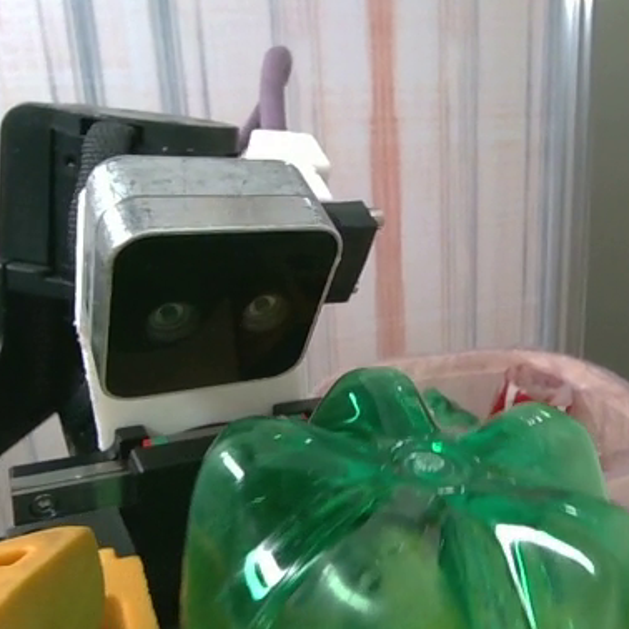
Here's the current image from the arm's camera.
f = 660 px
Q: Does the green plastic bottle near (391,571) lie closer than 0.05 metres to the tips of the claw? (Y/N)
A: Y
